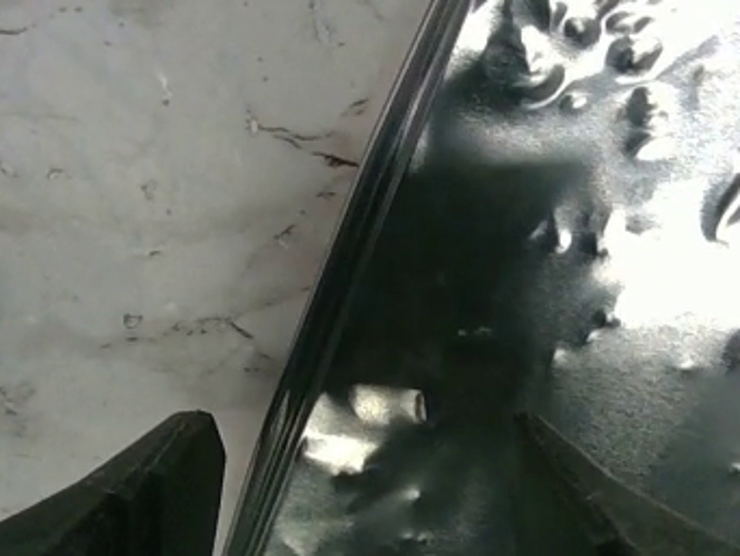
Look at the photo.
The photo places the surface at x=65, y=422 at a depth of 17cm.
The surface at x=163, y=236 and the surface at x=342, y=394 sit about 4cm from each other.
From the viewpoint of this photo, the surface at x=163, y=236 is 15cm away.
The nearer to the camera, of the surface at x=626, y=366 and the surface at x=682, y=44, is the surface at x=682, y=44.
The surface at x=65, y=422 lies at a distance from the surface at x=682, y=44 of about 14cm.
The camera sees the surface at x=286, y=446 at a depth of 17cm.
